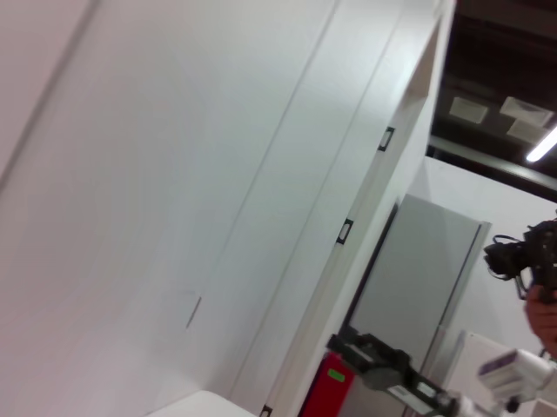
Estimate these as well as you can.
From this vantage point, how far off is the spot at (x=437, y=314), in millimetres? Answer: approx. 2978 millimetres
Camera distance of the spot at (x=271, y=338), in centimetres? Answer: approx. 124.6 centimetres
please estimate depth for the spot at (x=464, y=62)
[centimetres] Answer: approx. 376.8 centimetres
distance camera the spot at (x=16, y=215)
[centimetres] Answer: approx. 33.5 centimetres
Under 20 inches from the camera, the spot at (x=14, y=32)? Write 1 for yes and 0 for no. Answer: 1
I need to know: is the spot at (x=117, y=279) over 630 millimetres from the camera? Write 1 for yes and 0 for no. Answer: 0
